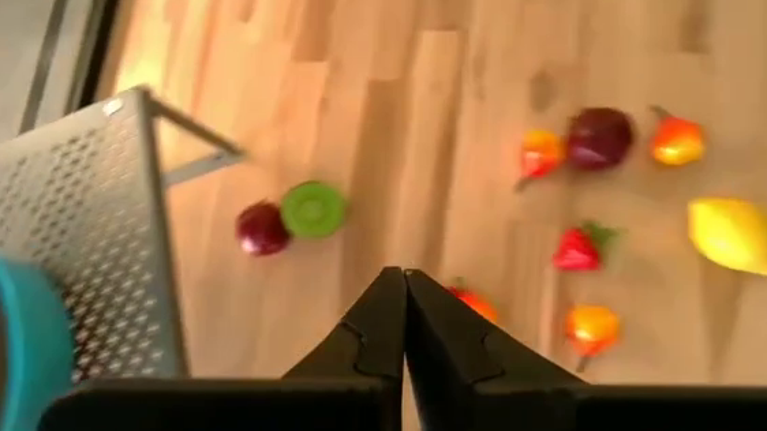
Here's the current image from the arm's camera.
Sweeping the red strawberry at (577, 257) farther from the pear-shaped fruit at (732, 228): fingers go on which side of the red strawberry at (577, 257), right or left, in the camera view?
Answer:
right
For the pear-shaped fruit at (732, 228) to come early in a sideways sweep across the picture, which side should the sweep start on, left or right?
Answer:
right
